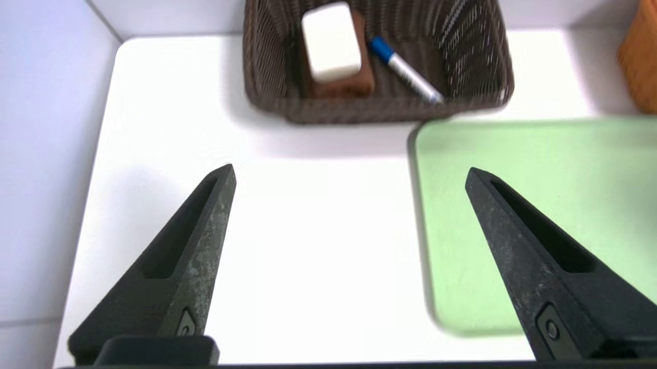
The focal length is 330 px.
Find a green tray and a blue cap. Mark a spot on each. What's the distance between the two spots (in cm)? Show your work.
Green tray: at (578, 165), depth ≈ 43.2 cm
Blue cap: at (380, 46), depth ≈ 47.1 cm
Offset across the image ≈ 30.8 cm
Depth offset = 47.1 − 43.2 = 3.9 cm
Straight-line distance = √(offset across the image² + depth offset²) = √(30.8² + 3.9²) = 31.0 cm
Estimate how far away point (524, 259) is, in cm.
9.1
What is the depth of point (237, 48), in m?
0.505
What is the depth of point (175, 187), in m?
0.431
